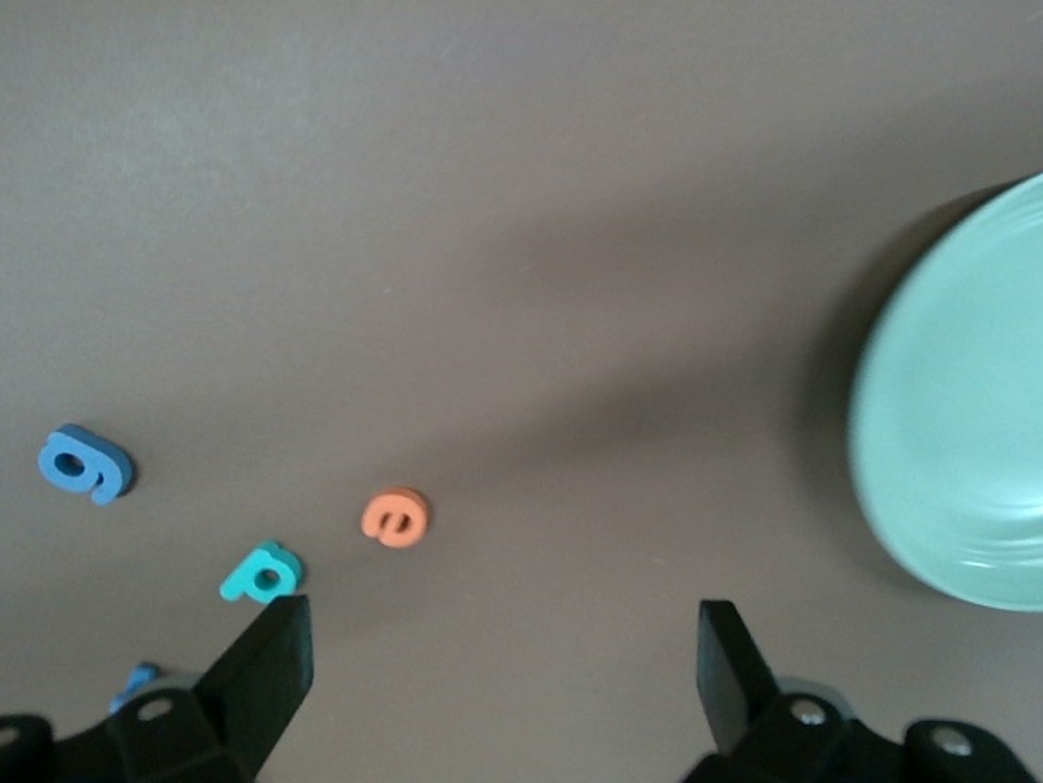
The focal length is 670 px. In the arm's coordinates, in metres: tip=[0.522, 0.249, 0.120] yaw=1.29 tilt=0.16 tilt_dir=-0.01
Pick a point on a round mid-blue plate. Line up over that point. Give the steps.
Round mid-blue plate: at (976, 386)
Spot straight below the gripper: (513, 433)
Error right in the image ≈ 0.200 m
Error up in the image ≈ 0.019 m
Image right, in the arm's axes = (cos(yaw), sin(yaw)) = (cos(1.29), sin(1.29)) = (0.277, 0.961)
Image up, in the arm's axes = (-sin(yaw), cos(yaw)) = (-0.961, 0.277)
Move = error right * image right + error up * image up = 0.200 * (0.277, 0.961) + 0.019 * (-0.961, 0.277) = (0.037, 0.197) m
New position = tip + move = (0.522, 0.249) + (0.037, 0.197) = (0.559, 0.446) m
Distance to move = sqrt(0.037^2 + 0.197^2) = 0.200 m
Lined up to begin with (within 0.02 m)? 0.200 >= 0.02, so no
